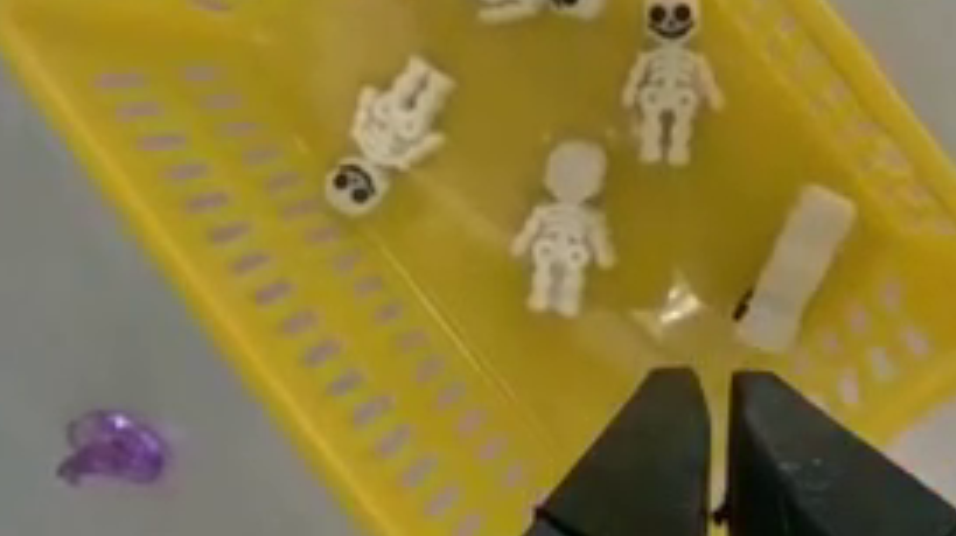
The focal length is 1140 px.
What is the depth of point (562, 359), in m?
0.237
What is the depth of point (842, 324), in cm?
21.9
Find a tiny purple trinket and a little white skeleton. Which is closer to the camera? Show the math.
Tiny purple trinket: at (117, 443), depth: about 25.8 cm
Little white skeleton: at (569, 232), depth: about 22.7 cm
Comparison: 22.7 < 25.8
Answer: little white skeleton
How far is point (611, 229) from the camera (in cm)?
23.2
